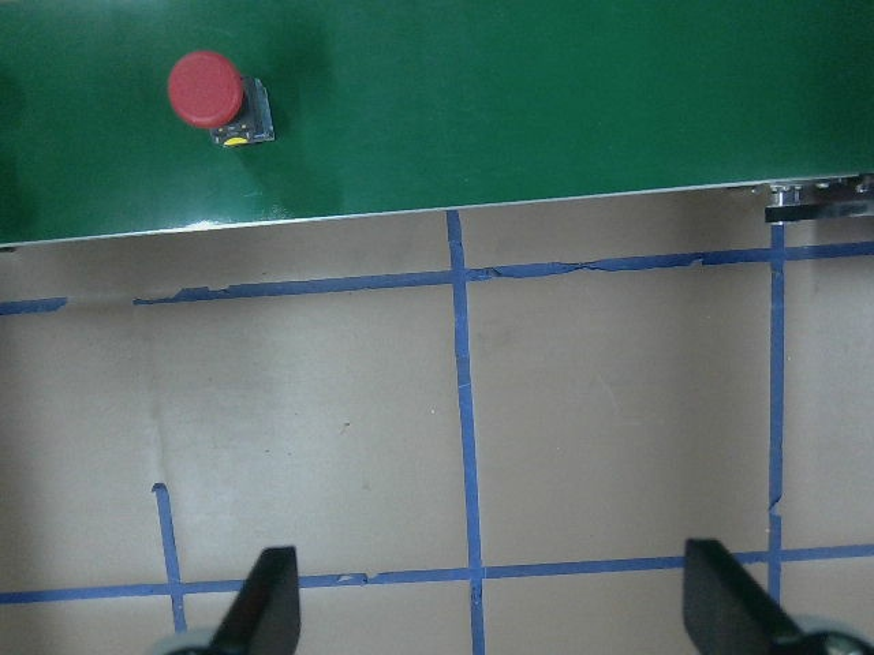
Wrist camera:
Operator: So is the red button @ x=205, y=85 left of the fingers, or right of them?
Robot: left
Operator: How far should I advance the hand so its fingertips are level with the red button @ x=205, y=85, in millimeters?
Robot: 200
